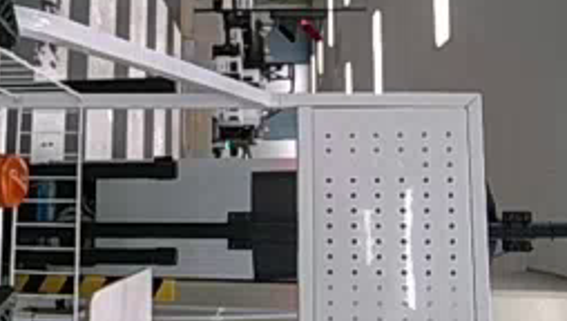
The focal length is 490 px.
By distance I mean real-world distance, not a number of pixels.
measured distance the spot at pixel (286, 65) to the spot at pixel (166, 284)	5.8 m
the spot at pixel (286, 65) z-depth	7.5 m
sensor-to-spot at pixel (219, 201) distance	2.1 m
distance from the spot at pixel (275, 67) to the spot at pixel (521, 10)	4.7 m
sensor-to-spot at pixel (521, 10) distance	3.1 m
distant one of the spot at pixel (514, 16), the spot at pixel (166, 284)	The spot at pixel (514, 16)
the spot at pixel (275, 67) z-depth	7.5 m
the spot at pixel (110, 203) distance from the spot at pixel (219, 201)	0.5 m
